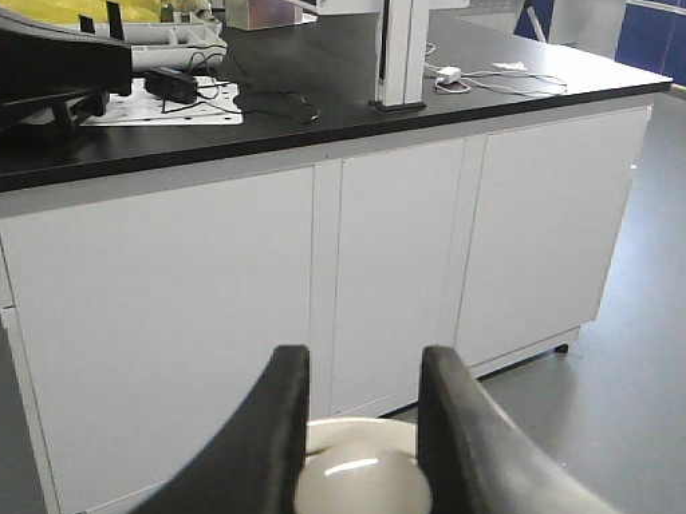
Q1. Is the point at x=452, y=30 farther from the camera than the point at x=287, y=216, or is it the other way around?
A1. The point at x=452, y=30

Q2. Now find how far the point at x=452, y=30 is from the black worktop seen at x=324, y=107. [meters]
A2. 0.92 m

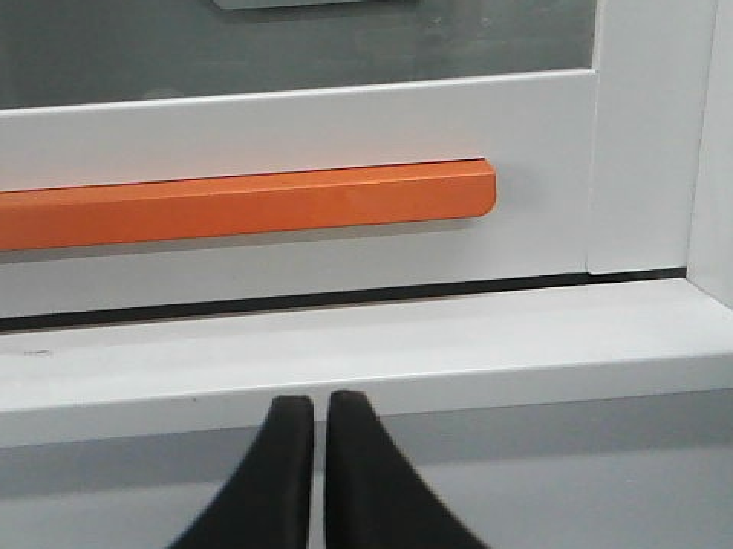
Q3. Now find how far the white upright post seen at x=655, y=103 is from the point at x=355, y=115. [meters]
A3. 0.14 m

